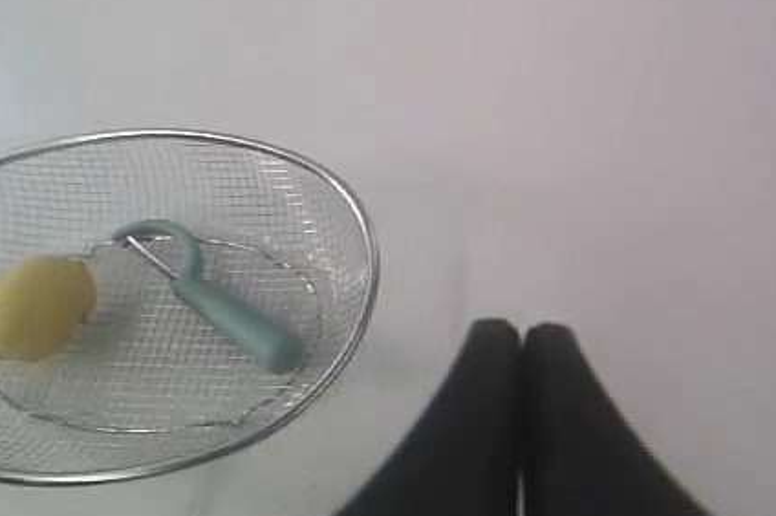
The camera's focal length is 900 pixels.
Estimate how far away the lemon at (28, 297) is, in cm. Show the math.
Real span ≈ 5.4 cm
Endpoints: (10, 269), (62, 348)
Span in the image = √((62 − 10)² + (348 − 269)²) = 95 px
Depth = focal length × real span ÷ span in the image = 900 × 5.4 ÷ 95 = 51.2 cm
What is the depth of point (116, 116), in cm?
68.9
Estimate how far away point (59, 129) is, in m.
0.69
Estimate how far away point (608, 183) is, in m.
0.59
